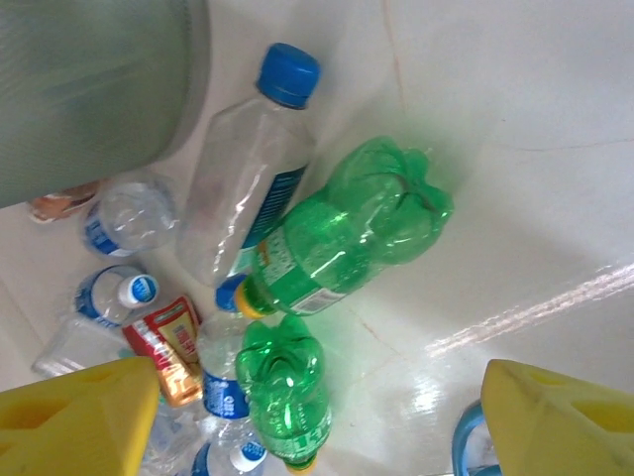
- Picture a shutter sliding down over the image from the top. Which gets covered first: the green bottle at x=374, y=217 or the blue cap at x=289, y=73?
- The blue cap.
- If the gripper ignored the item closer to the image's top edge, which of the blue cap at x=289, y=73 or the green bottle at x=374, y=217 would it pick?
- The green bottle.
